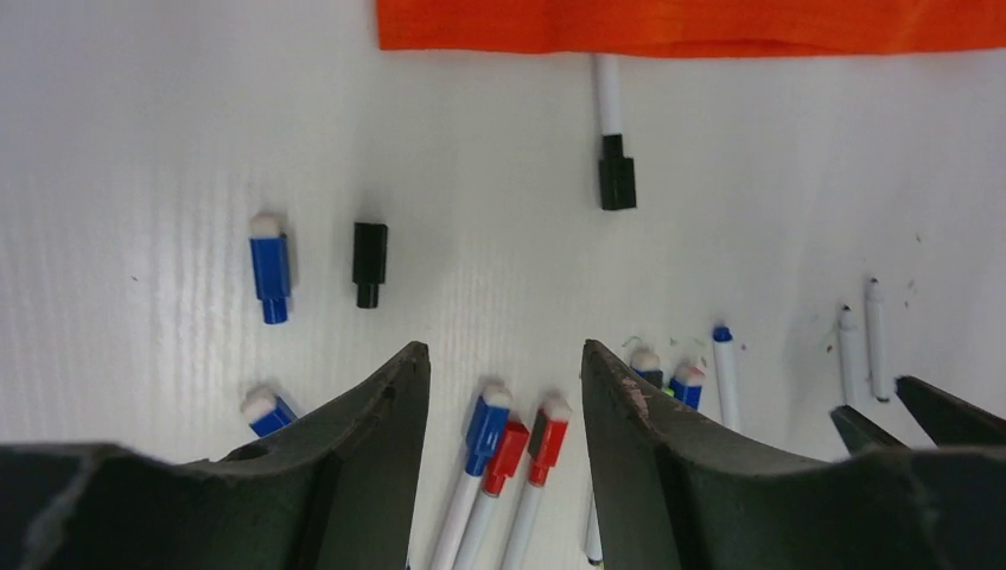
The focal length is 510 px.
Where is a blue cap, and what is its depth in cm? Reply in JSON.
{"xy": [486, 426], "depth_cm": 22.9}
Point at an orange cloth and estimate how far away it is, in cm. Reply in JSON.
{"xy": [661, 29], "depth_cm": 21.3}
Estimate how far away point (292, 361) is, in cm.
20.7
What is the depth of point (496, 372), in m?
0.238
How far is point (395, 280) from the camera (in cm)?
21.4
